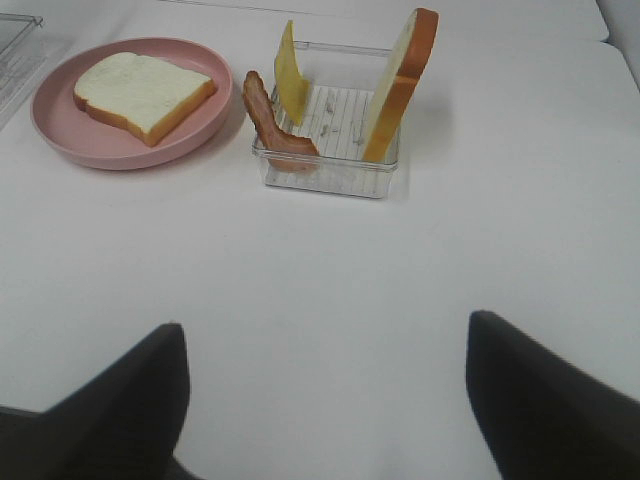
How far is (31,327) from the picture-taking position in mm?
386

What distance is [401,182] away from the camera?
1.611ft

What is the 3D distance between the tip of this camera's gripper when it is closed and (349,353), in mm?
264

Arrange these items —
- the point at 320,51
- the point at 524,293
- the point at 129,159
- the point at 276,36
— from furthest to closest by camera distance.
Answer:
the point at 276,36, the point at 320,51, the point at 129,159, the point at 524,293

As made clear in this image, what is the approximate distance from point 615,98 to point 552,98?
0.241 ft

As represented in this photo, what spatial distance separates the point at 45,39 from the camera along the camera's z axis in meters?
0.645

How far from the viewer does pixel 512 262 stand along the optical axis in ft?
1.416

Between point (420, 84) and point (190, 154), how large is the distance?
28.2 centimetres

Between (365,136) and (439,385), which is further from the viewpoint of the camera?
(365,136)

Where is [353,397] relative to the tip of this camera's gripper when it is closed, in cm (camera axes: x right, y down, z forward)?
(2.3, 9.3, 23.3)

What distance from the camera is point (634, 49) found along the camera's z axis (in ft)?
2.042

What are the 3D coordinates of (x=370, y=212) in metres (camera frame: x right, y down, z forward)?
(0.047, -0.009, 0.466)

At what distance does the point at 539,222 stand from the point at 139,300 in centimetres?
35.6

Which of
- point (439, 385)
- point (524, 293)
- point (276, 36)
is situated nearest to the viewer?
point (439, 385)

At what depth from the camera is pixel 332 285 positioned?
0.413 m

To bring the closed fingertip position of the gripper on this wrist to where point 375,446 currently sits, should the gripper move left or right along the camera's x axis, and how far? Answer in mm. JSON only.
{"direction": "right", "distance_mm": 37}

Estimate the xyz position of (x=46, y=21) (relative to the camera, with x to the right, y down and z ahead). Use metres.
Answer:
(-0.365, -0.267, 0.673)

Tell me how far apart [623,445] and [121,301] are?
0.391 metres

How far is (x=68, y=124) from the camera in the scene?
0.527m

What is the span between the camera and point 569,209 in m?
0.472

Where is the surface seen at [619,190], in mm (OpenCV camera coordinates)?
(290, -30, 489)

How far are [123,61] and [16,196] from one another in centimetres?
19.3

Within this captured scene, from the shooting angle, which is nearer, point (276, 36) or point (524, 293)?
point (524, 293)

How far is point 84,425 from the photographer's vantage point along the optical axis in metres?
0.076

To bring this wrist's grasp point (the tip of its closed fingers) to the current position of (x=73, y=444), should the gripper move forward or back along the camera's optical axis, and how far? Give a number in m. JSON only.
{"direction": "back", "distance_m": 0.050}

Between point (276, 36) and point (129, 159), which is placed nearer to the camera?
point (129, 159)

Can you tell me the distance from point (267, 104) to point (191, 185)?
0.108m
